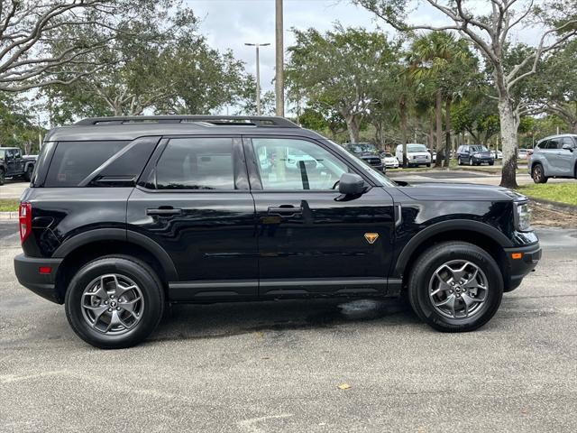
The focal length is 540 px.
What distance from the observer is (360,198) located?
4469 millimetres

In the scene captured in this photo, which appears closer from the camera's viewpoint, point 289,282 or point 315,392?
point 315,392

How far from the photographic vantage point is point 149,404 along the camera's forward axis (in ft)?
11.2

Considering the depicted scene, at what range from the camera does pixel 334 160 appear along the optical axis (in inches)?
181

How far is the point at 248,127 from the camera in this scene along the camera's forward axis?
4664 millimetres

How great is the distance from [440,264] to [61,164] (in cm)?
323

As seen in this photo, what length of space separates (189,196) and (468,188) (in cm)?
239

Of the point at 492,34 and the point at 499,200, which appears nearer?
the point at 499,200

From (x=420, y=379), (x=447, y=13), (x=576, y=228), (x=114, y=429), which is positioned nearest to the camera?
(x=114, y=429)

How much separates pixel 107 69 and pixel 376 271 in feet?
60.9

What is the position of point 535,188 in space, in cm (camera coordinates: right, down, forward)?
(744, -83, 1634)

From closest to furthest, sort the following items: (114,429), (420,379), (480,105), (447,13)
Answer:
(114,429)
(420,379)
(447,13)
(480,105)

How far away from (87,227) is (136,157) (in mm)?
695

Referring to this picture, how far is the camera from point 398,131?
72.7 metres

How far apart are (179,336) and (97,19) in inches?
610

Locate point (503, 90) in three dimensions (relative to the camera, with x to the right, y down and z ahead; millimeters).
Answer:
(6567, -3841, 16547)

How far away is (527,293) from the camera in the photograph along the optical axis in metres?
5.82

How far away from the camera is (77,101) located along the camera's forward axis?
37.1 meters

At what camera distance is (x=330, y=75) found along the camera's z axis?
3238 centimetres

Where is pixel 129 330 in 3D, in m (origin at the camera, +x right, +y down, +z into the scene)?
(-1.29, 0.92, 4.39)

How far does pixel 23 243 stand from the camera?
4375 millimetres

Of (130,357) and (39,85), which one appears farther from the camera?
(39,85)

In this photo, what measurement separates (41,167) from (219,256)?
64.2 inches
